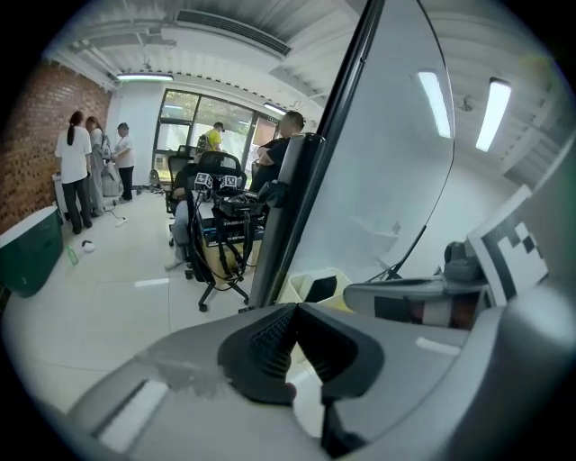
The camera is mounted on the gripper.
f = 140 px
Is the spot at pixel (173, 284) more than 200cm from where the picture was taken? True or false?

False

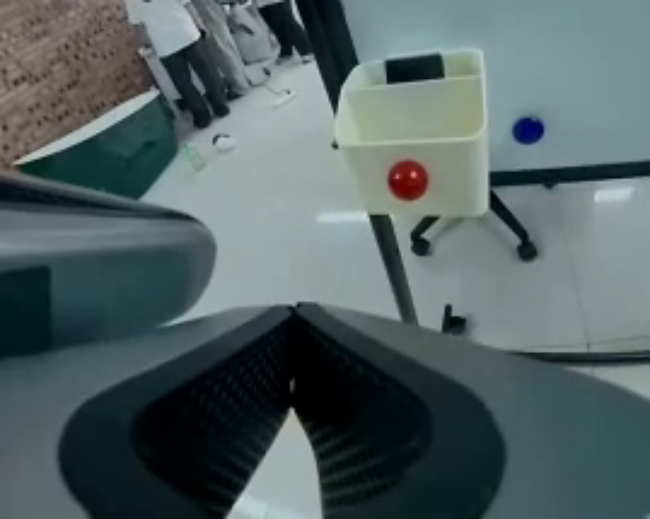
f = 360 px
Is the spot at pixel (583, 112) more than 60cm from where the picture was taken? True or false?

False

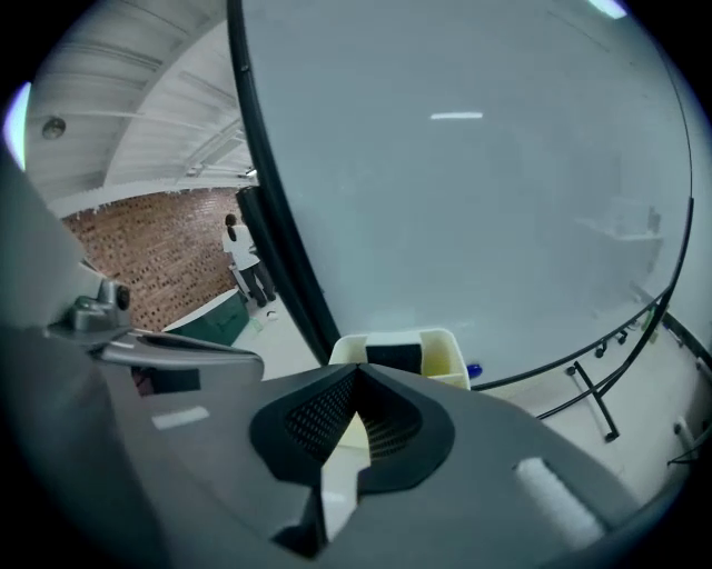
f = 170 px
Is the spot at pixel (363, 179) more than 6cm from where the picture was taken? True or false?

True

